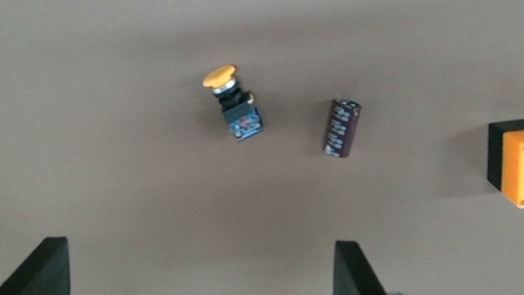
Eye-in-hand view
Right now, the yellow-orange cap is 12.9 inches from the gripper tips.
